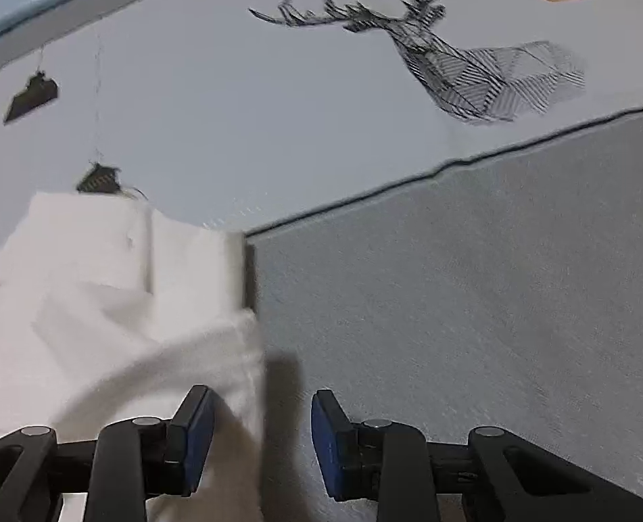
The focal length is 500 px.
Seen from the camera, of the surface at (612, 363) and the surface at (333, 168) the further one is the surface at (333, 168).
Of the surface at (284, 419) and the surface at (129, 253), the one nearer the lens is the surface at (284, 419).
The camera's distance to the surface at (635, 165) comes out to 23.9 cm.
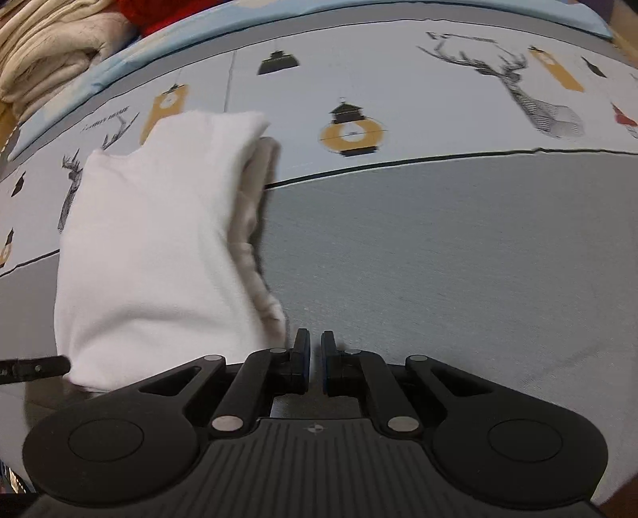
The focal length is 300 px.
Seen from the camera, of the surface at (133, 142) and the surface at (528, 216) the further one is the surface at (133, 142).
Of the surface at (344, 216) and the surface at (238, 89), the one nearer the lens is the surface at (344, 216).
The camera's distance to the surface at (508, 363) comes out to 17.1 cm.
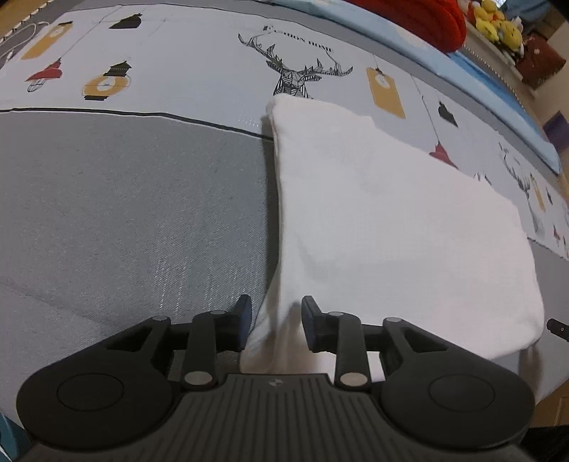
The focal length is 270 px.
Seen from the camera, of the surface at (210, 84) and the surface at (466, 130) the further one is the surface at (466, 130).
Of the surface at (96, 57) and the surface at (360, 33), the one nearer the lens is the surface at (96, 57).
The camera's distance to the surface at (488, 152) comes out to 41.6 cm.
